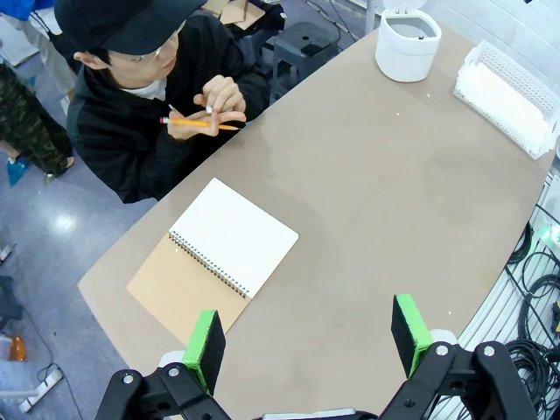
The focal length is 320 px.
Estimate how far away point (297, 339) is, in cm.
50.4
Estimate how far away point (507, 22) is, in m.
1.191
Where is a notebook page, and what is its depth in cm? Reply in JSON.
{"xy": [236, 235], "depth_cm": 57.7}
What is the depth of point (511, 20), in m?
1.160
